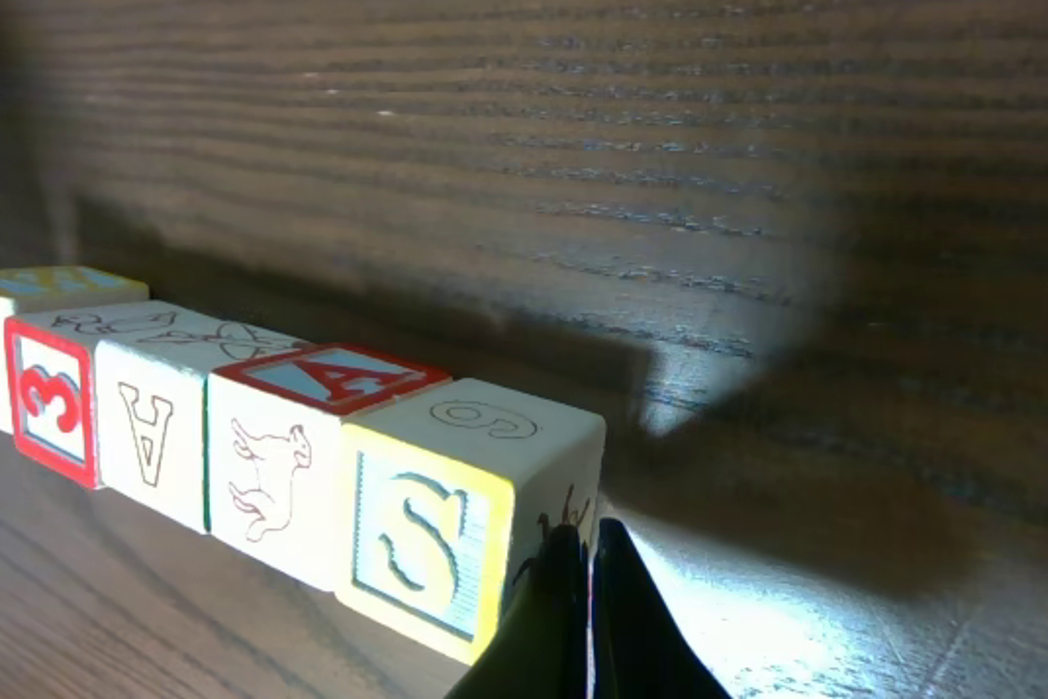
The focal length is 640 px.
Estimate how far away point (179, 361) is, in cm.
10.5
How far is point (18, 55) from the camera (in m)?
0.158
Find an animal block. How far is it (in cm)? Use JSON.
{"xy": [167, 345], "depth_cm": 11.4}
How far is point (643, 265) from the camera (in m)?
0.099
